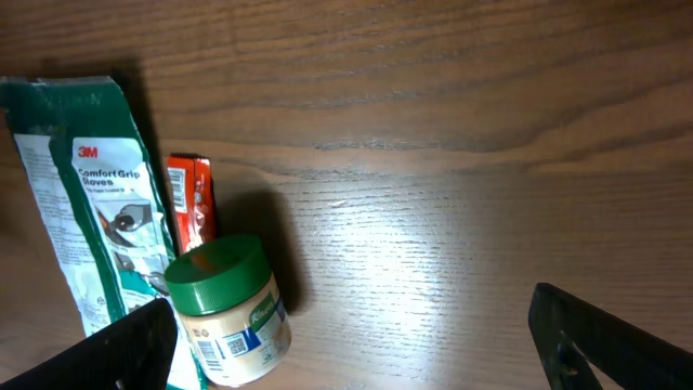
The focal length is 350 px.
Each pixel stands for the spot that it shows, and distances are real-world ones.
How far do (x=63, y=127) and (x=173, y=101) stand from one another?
0.09 metres

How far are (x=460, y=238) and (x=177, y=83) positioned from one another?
0.694ft

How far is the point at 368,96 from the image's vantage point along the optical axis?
0.20 meters

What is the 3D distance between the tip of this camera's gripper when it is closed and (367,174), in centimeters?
13.6

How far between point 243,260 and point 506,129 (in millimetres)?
173

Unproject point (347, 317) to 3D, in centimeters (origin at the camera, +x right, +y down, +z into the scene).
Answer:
(0.3, 9.5, 26.9)

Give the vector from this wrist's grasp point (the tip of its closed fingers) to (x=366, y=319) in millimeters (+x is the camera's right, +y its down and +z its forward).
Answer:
(18, 59, 169)

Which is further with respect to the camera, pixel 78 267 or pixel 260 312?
pixel 78 267

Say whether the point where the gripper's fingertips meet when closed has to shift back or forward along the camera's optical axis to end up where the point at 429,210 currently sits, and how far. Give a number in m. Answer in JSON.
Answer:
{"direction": "forward", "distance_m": 0.125}

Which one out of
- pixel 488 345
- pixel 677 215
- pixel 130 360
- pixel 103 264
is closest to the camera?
pixel 130 360

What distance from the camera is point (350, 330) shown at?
10.72 inches

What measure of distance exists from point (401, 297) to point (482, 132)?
125 mm

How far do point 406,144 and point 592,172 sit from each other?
0.331ft

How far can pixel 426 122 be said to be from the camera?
201 millimetres

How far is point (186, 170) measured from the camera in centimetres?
25.2

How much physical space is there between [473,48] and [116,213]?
10.79 inches

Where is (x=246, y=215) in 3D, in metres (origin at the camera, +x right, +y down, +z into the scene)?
(-0.071, 0.016, 0.258)

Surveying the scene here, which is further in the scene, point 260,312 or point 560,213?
point 260,312

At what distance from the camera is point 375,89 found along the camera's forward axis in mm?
202

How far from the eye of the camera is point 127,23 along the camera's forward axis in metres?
0.23

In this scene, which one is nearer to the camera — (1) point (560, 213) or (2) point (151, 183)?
(1) point (560, 213)

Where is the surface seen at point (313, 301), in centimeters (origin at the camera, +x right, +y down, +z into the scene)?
(-2.3, 8.3, 27.1)

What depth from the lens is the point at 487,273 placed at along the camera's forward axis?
22.5 centimetres

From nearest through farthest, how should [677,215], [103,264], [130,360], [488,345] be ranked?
[130,360] < [677,215] < [488,345] < [103,264]

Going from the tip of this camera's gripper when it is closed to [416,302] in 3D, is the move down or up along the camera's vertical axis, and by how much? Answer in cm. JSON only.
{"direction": "down", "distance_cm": 4.2}

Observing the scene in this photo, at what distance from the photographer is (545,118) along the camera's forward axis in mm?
184

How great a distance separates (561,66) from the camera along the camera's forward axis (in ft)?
0.57
